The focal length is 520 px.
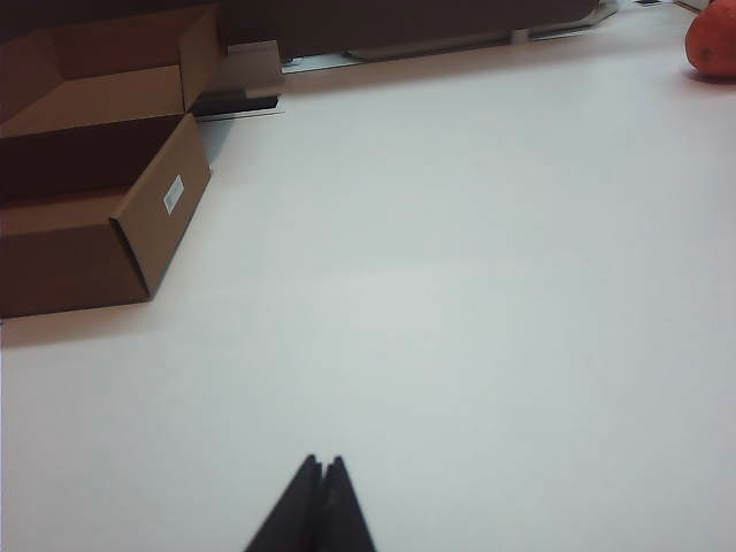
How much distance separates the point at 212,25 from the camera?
0.585 meters

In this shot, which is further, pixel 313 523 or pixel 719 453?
pixel 719 453

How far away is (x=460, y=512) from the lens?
8.20 inches

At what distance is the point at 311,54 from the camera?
0.702 meters

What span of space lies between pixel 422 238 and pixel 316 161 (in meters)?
0.171

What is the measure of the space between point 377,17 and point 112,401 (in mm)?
582

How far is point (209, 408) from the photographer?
0.872 ft

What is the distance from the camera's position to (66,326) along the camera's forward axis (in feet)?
1.095

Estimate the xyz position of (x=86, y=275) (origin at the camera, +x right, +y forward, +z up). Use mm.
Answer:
(-180, 329, -1)

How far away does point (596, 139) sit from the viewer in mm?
454

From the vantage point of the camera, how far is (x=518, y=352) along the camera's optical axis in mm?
271

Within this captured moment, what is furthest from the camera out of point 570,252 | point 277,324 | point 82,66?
point 82,66

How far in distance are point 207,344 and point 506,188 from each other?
249 millimetres

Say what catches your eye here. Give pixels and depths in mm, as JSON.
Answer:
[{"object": "box", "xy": [102, 196], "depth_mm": 477}]

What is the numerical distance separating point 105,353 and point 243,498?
14.1 centimetres

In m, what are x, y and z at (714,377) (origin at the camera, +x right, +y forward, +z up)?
(0.158, 0.245, -0.048)

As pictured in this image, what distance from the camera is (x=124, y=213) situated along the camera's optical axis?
316 mm

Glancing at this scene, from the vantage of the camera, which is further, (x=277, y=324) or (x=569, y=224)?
(x=569, y=224)
